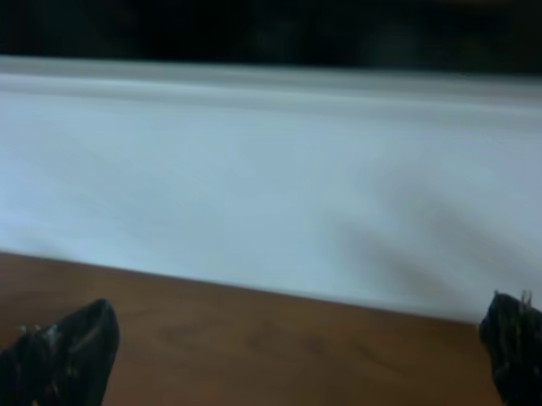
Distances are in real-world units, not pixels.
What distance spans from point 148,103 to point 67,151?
0.162m

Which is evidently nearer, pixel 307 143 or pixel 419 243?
pixel 307 143

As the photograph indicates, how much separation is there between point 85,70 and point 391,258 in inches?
19.03

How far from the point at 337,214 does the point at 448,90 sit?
21.0cm

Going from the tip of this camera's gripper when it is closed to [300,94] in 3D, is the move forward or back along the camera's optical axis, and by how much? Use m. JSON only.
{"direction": "forward", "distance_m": 0.309}

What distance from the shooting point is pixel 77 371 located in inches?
3.29

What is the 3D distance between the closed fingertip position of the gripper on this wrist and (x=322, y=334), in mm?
523

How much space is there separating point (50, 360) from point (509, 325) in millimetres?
98

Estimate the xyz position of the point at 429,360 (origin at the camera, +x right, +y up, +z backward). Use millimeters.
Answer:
(238, -236, -533)

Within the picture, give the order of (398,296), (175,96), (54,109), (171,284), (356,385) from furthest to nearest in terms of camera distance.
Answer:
(171,284) > (398,296) > (356,385) > (54,109) > (175,96)

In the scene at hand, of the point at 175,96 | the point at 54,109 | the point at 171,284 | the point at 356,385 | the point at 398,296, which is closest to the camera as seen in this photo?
the point at 175,96

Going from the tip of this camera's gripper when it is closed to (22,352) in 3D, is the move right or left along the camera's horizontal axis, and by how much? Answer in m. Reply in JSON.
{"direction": "left", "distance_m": 0.054}

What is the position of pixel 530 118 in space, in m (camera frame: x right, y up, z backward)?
(0.274, 0.089, -0.367)

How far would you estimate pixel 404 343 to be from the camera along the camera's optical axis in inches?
21.92

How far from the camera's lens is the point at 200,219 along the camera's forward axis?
0.562 meters

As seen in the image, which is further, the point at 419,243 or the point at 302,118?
the point at 419,243

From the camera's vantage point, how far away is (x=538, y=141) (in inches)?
14.91

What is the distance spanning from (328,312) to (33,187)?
1.667 feet

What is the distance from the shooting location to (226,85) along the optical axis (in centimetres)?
41.6

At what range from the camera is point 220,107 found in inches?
16.96

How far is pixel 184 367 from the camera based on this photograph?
563mm

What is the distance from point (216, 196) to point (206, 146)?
0.084 metres

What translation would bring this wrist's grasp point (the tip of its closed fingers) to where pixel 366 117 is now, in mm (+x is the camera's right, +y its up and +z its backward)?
(101, 130, -309)

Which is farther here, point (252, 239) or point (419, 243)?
point (252, 239)

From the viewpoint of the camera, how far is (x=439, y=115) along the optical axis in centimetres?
38.6

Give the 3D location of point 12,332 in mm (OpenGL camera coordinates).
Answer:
(-429, -216, -635)

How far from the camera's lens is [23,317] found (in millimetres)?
654
